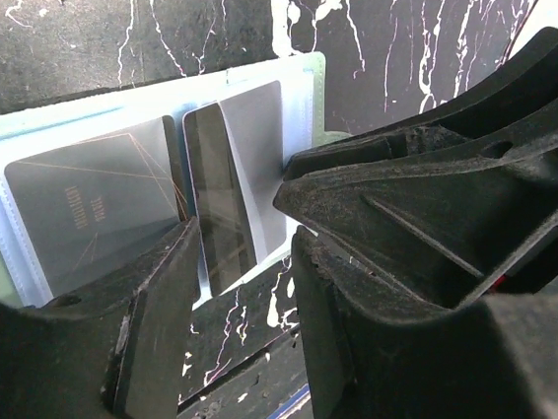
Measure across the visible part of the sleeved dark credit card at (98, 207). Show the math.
Actual size ≈ 5.2 cm
Endpoints: (27, 231), (180, 180)
Size in the image = √((180 - 27)² + (231 - 180)²) = 161 px
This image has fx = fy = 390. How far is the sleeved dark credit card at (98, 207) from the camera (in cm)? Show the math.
Depth = focal length × actual size / size in the image = 390 × 5.2 / 161 = 12.6 cm
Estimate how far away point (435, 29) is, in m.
0.25
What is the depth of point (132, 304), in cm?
7.4
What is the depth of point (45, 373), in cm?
4.5
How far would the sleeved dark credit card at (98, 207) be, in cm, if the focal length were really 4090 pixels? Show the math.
Depth = focal length × actual size / size in the image = 4090 × 5.2 / 161 = 132.1 cm
